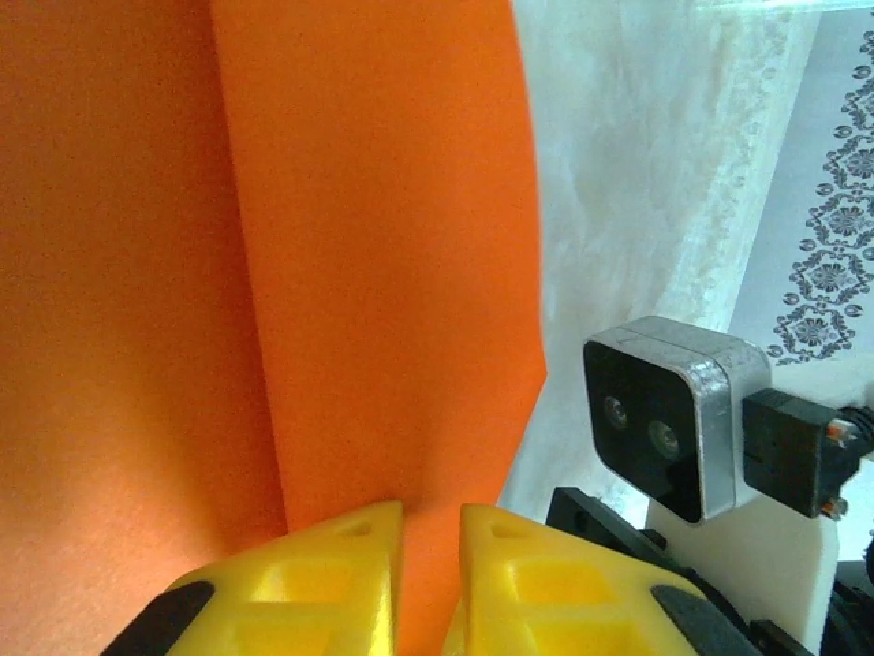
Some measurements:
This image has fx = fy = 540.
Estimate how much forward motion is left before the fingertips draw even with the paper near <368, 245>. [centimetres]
1.3cm
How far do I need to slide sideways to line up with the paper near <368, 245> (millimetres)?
left: 10mm
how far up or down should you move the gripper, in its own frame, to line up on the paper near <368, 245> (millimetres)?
up: 47mm
